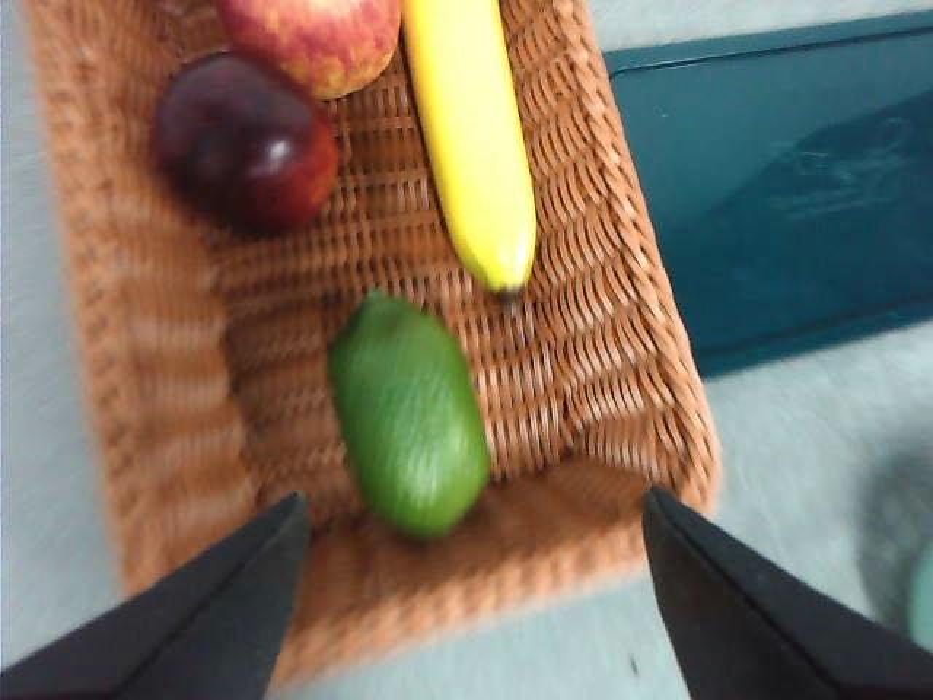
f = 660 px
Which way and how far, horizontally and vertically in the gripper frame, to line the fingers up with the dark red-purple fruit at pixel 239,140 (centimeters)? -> Left by 7.9 cm; up by 5.9 cm.
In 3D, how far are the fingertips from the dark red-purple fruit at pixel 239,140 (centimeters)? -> 16.0 cm.
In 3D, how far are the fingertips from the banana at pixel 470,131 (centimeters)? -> 17.7 cm.
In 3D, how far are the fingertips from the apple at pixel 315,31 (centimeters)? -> 18.9 cm.
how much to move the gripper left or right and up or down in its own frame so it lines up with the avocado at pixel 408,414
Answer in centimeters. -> Left by 2.4 cm; down by 2.5 cm.
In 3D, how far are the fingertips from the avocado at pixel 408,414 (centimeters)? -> 9.8 cm.
